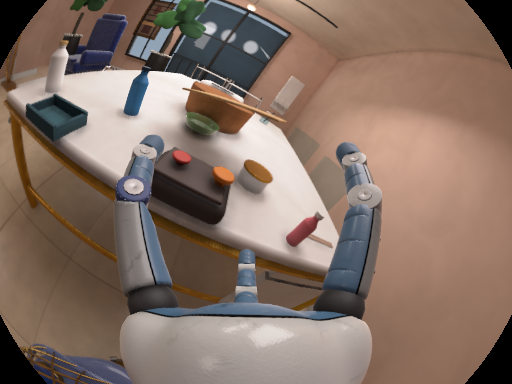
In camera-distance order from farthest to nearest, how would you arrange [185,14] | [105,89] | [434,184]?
[185,14], [434,184], [105,89]

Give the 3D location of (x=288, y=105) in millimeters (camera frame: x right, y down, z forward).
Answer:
(691, -1838, 3271)

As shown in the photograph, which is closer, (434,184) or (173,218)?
(173,218)

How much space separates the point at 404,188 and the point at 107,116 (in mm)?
1776

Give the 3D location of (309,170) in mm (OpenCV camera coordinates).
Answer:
(773, -311, 2375)

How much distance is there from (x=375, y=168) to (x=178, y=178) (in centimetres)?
163.6

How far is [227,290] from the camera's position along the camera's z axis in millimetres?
989

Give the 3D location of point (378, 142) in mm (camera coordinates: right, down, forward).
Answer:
(1247, -504, 1379)

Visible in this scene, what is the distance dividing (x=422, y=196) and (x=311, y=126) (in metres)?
2.490

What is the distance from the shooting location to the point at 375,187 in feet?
0.222

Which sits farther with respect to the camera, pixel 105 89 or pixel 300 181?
pixel 300 181

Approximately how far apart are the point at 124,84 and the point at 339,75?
3.776 meters

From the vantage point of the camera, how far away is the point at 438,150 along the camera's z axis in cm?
73.5

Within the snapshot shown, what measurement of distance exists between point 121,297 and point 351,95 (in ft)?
11.136

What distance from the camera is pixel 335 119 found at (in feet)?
7.511

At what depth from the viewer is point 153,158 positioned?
0.088 m

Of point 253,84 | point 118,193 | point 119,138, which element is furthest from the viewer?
point 253,84

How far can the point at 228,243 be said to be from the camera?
1.271 ft

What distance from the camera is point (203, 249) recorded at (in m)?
1.132

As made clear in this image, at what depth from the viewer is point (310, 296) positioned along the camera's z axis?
0.628 m

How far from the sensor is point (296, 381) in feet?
0.049

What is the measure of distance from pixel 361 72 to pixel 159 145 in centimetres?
337.8

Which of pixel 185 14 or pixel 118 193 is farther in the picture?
pixel 185 14
